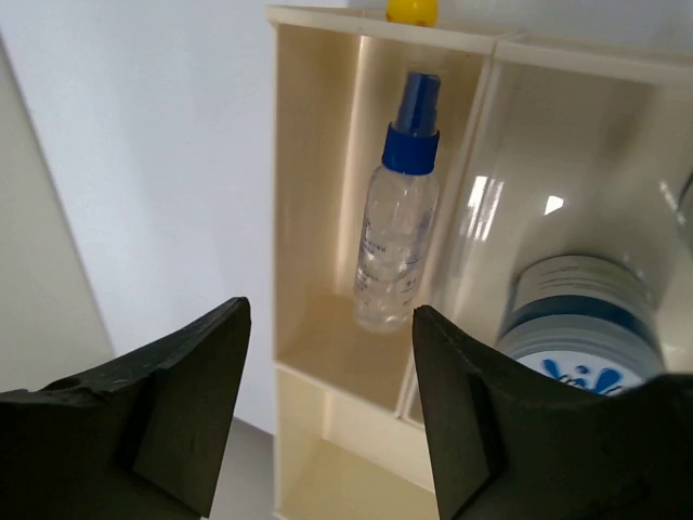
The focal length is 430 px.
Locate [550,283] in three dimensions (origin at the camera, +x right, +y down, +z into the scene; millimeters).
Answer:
(88, 8, 184)

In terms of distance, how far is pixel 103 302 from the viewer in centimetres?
43.4

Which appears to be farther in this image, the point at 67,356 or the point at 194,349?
the point at 67,356

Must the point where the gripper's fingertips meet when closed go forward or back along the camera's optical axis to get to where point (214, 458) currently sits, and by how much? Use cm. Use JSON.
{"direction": "back", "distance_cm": 3.6}

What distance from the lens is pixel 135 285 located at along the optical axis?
1.282 feet

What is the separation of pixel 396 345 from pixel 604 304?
113mm

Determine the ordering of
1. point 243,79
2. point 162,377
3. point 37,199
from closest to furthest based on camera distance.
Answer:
point 162,377, point 243,79, point 37,199

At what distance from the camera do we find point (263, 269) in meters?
0.306

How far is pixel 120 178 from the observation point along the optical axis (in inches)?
12.81

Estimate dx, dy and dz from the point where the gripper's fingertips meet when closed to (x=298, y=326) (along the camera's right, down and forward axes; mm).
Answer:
(-21, 19, 92)

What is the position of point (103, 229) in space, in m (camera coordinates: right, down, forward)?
(-0.212, -0.030, 0.369)

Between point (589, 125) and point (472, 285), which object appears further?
point (472, 285)

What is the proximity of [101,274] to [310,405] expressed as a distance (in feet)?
0.818

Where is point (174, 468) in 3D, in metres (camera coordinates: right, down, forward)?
(-0.035, 0.042, 0.087)

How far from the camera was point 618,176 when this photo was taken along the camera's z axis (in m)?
0.177

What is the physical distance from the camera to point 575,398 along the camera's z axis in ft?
0.225

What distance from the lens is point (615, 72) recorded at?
0.341ft

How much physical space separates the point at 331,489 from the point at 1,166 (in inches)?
14.33

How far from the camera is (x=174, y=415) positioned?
0.086 m

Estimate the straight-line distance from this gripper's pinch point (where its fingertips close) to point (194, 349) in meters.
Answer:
0.060

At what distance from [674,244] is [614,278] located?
0.031 meters

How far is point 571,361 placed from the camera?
14.9cm

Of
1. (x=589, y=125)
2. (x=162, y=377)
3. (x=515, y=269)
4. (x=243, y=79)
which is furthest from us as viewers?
(x=243, y=79)

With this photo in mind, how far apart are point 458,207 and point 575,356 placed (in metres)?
0.067

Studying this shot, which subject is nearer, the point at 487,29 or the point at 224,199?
the point at 487,29

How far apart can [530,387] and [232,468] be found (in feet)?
1.434

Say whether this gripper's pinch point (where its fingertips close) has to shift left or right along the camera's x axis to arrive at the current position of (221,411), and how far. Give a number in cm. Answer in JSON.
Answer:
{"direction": "left", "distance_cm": 2.9}
